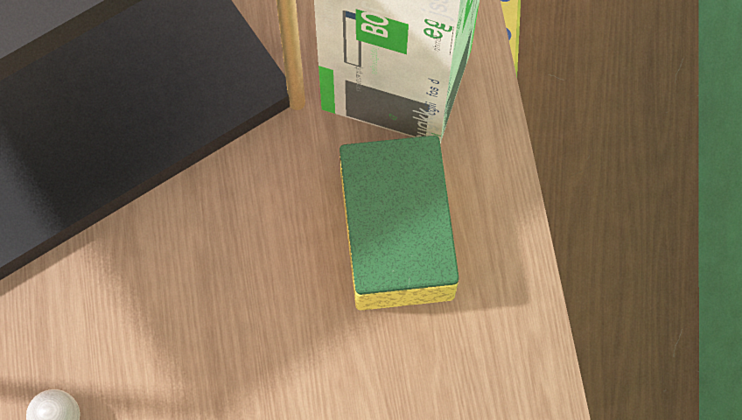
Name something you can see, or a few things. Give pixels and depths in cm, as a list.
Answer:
- sponge (398, 222): 75.0 cm

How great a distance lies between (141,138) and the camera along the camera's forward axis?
31.10 inches

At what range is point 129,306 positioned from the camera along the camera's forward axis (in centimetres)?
77.3

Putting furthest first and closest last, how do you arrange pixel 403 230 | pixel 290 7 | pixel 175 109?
pixel 175 109 > pixel 403 230 > pixel 290 7

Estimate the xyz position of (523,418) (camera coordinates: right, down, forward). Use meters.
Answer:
(0.085, 0.116, 0.753)

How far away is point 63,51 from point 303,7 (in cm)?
14.8

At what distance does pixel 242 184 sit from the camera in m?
0.799

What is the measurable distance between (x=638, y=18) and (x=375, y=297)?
2.816 feet

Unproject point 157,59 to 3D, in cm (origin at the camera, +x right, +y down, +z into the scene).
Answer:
(-12.7, -9.0, 80.7)

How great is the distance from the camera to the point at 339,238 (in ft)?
2.584

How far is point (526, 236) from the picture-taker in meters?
0.789

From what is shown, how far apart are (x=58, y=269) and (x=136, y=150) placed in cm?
8.2

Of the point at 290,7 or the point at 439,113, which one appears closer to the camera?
the point at 290,7

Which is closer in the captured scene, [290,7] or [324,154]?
[290,7]

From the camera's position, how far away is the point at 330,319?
0.771 m

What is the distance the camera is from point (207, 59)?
0.808m

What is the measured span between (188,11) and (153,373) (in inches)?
8.62

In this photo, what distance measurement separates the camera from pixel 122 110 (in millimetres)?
796
